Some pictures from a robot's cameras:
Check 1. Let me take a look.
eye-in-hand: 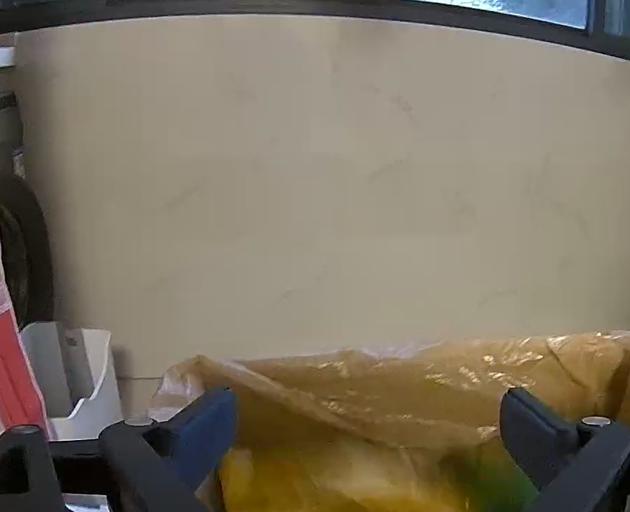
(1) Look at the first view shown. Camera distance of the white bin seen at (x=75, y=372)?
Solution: 102 cm.
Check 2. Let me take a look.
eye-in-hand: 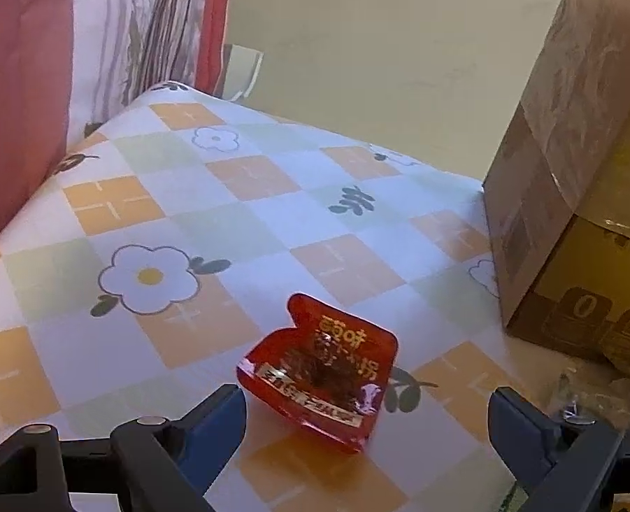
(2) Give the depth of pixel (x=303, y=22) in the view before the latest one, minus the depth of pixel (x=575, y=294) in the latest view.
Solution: 88 cm.
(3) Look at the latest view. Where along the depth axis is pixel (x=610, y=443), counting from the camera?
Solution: 8 cm.
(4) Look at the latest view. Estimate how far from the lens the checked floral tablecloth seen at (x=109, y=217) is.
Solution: 31 cm.
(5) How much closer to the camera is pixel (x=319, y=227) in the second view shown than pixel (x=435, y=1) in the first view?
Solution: 95 cm.
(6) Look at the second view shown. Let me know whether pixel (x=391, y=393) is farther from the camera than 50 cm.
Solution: No.
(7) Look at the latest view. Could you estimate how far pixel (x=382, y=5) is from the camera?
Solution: 126 cm.
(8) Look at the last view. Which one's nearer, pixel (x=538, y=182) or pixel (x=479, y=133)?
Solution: Pixel (x=538, y=182).
